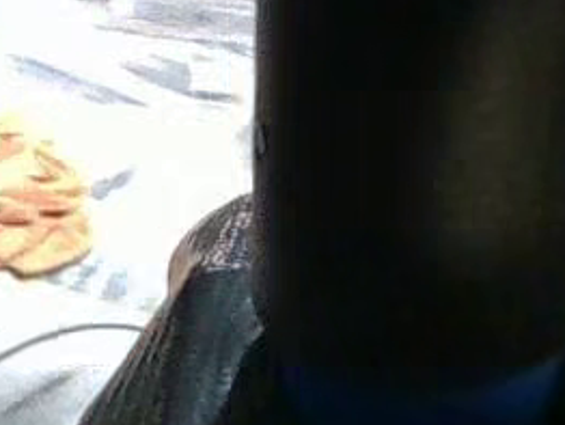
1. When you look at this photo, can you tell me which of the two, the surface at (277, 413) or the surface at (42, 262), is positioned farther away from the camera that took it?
surface at (42, 262)
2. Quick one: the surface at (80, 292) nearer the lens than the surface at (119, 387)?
no
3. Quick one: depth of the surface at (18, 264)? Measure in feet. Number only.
4.2
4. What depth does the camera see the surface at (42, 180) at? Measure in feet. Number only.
4.6
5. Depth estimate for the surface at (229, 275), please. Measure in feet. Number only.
0.2
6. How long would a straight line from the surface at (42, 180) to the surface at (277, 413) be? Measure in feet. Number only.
4.6
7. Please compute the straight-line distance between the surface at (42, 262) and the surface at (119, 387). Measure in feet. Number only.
4.2
